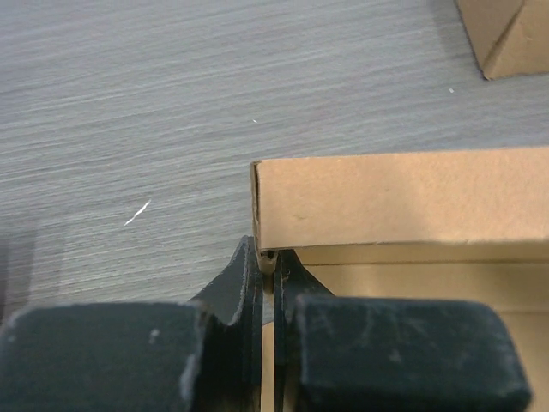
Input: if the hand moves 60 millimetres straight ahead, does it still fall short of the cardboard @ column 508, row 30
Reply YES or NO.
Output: YES
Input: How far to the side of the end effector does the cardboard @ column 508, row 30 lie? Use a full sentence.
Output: The left-right offset of the cardboard @ column 508, row 30 with respect to the end effector is 163 millimetres right.
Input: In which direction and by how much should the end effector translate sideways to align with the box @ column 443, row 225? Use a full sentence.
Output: The side offset from the fingertips to the box @ column 443, row 225 works out to 49 millimetres right.
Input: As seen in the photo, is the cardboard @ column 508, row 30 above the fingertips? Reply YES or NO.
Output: YES.
